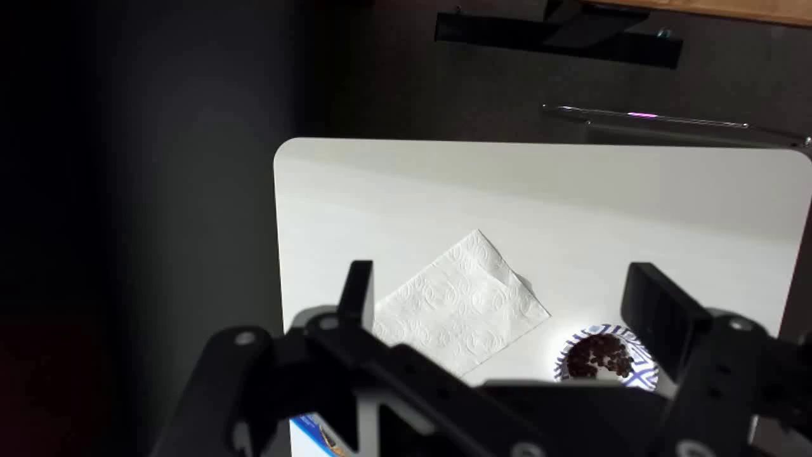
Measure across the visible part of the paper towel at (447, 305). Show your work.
Physical span ≈ 18.1 cm
Edges: (422, 270), (487, 359)
Span in pixels = √((487 − 422)² + (359 − 270)²) = 110 px
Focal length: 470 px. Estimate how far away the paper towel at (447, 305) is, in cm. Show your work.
Depth = focal length × physical span / span in pixels = 470 × 18.1 / 110 = 77.3 cm
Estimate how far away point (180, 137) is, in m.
0.97
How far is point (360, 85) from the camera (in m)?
1.34
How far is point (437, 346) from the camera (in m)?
0.76
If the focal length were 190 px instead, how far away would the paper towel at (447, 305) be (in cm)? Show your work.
Depth = focal length × physical span / span in pixels = 190 × 18.1 / 110 = 31.3 cm
